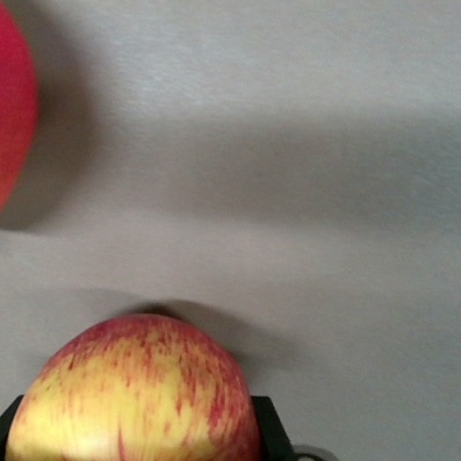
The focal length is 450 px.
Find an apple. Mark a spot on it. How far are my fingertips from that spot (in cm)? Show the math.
Where the fingertips would meet: pixel (142, 428), depth ≈ 16.4 cm
Apple: pixel (135, 436), depth ≈ 10.1 cm
Ahead = object depth - fingertip depth = 10.1 - 16.4 = -6.3 cm
Right of the fingertips ≈ 0.2 cm
Down from the fingertips ≈ -2.2 cm
Straight-line distance = √(ahead² + right² + down²) = √((-6.3)² + 0.2² + (-2.2)²) = 6.7 cm
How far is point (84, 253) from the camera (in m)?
0.16
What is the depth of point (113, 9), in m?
0.14
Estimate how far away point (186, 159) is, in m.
0.14
